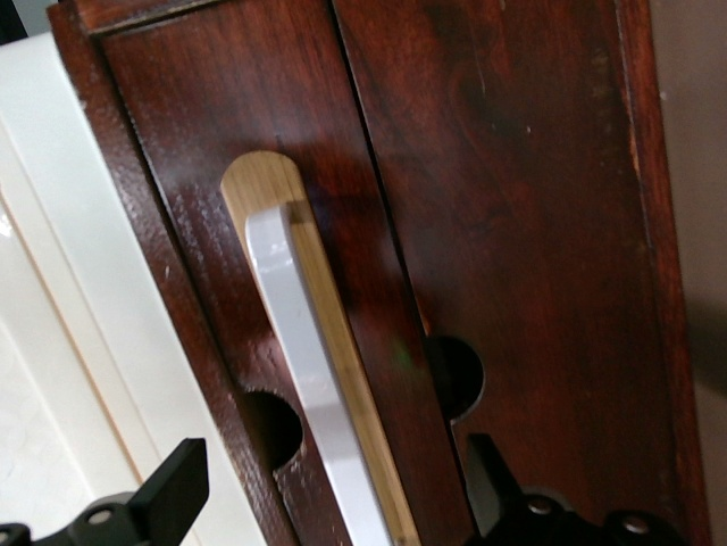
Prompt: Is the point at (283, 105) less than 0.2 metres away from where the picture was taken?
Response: yep

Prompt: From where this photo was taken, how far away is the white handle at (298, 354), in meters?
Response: 0.149 metres

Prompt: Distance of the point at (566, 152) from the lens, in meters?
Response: 0.170 metres

